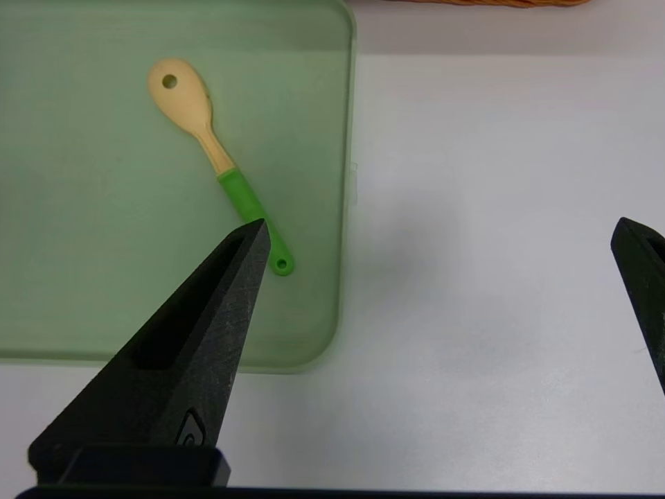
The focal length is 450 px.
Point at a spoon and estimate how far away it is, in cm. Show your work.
Location: (176, 89)
Edges: (158, 61), (294, 264)
Span in pixels = sqrt((294 - 158)**2 + (264 - 61)**2) = 244 px
True span ~ 16.8 cm
Depth = focal length * true span / span in pixels = 450 * 16.8 / 244 = 31.0 cm
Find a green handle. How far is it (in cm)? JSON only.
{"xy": [232, 179], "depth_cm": 29.7}
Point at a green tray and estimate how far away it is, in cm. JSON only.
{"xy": [93, 210], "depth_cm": 31.0}
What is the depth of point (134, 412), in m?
0.062
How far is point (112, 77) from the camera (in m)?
0.327
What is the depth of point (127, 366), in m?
0.070
